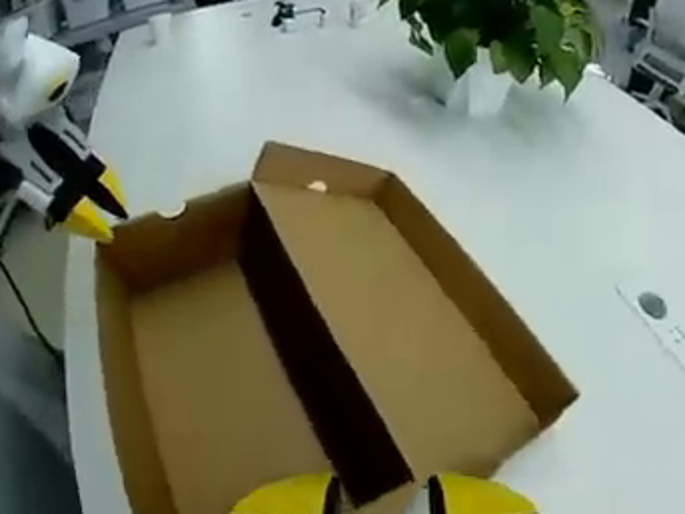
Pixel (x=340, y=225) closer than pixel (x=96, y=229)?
No.

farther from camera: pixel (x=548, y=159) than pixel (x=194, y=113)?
No.

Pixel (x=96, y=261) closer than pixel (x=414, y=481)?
No.

